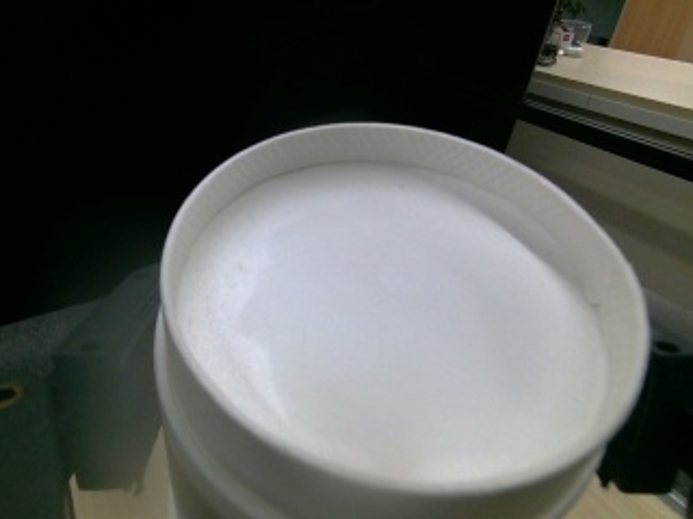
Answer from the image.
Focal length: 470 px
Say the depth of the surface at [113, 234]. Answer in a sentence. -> Relative to the camera, the surface at [113, 234] sits at a depth of 124 centimeters.
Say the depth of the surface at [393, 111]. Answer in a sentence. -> Relative to the camera, the surface at [393, 111] sits at a depth of 131 centimeters.
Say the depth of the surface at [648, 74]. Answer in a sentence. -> Relative to the camera, the surface at [648, 74] sits at a depth of 150 centimeters.
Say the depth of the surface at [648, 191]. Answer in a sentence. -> Relative to the camera, the surface at [648, 191] sits at a depth of 134 centimeters.
